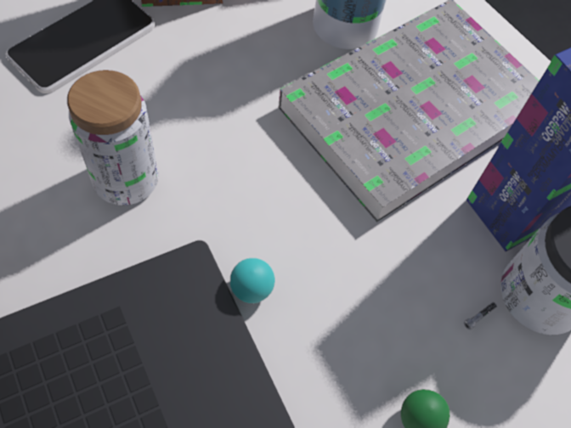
Input: What's the depth to pixel column 403, row 419?
Output: In this image, the depth of pixel column 403, row 419 is roughly 53.6 centimeters.
Input: Which of pixel column 350, row 107 and the ball at pixel column 425, row 410 is at the greater distance from the camera?
Output: Comparing pixel column 350, row 107 with the ball at pixel column 425, row 410, the object at greater depth is pixel column 350, row 107.
Input: Report the point-to-point distance between the ball at pixel column 425, row 410 and the book at pixel column 409, row 106.
Output: Measured in 3D, the distance from the ball at pixel column 425, row 410 to the book at pixel column 409, row 106 is 30.5 centimeters.
Input: In this picture, how far from the camera is the book at pixel column 409, row 106?
Output: Looking through the camera, the book at pixel column 409, row 106 is about 67.6 centimeters away.
Input: Along the viewing direction, how far away is pixel column 52, row 213?
Output: From the lens, pixel column 52, row 213 is about 62.8 centimeters away.
Input: what's the real distance pixel column 376, row 39 to pixel column 52, row 213
Output: Pixel column 52, row 213 lies at a distance from pixel column 376, row 39 of about 37.5 centimeters.
